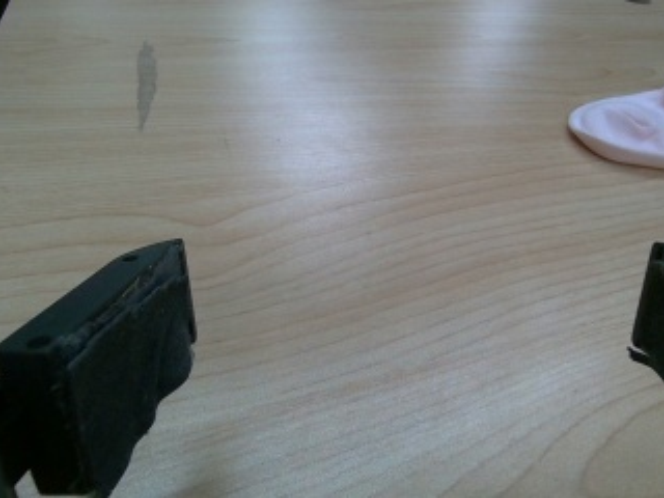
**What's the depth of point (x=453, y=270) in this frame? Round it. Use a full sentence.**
The distance between the lens and point (x=453, y=270) is 16 centimeters.

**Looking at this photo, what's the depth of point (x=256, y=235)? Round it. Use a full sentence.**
Point (x=256, y=235) sits 17 centimeters from the camera.

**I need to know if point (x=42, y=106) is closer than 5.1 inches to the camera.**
no

